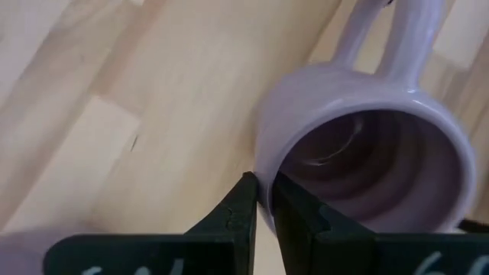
How far does the hand have to reach forward to get level with the pale handle at <418, 14>? 1.5 cm
Check whether the lavender mug at <361, 137> sits less than 3.7 cm away from the jaw tips. No
What's the horizontal offset of the pale handle at <418, 14> from the tool tip in this view? 6.0 cm right
Gripper-frame vertical error to the pale handle at <418, 14>? 6.8 cm up
